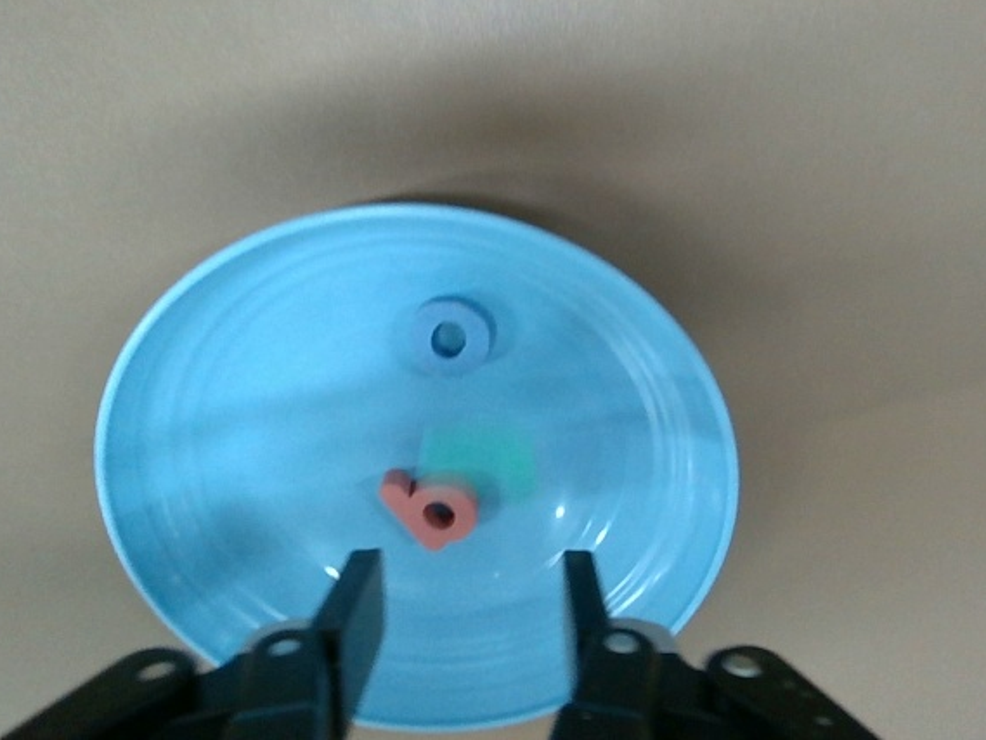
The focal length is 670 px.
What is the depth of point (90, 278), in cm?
20.4
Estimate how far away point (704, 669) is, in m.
0.107
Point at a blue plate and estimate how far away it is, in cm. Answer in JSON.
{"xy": [250, 411], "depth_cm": 21.5}
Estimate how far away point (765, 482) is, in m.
0.236
